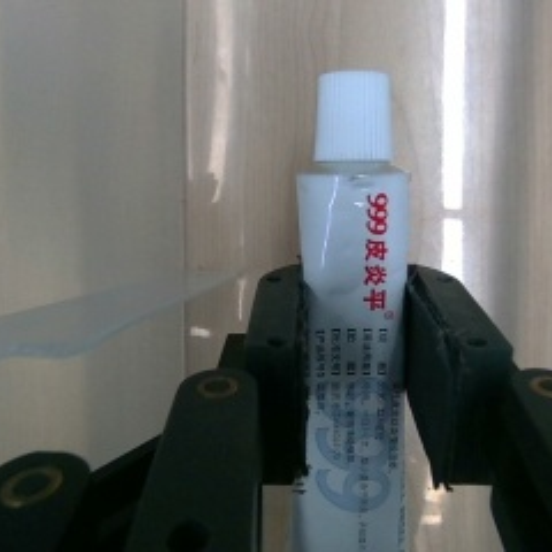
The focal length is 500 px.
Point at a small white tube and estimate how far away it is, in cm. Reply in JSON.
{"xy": [348, 511], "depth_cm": 9.4}
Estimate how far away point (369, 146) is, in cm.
9.4
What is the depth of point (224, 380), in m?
0.072
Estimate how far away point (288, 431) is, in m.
0.077
